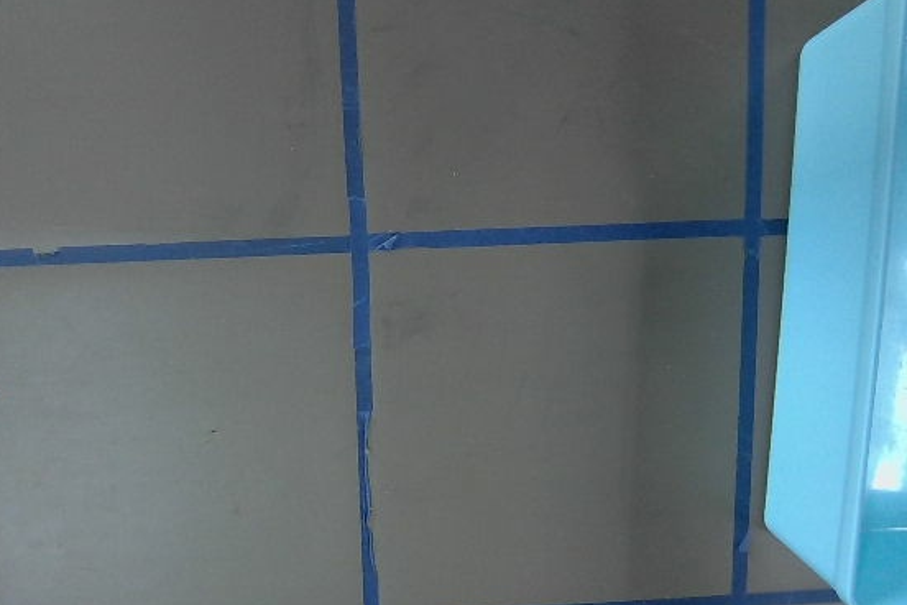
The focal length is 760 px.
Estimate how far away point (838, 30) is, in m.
0.40
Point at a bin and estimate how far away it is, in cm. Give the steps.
Pixel: (819, 309)
Opposite edges: (836, 22), (836, 592)
Size in pixels = 592 - 22 = 570 px
Actual size ≈ 30.3 cm
Depth = focal length · actual size / size in pixels = 760 · 30.3 / 570 = 40.4 cm
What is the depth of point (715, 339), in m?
0.47
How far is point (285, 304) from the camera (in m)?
0.46
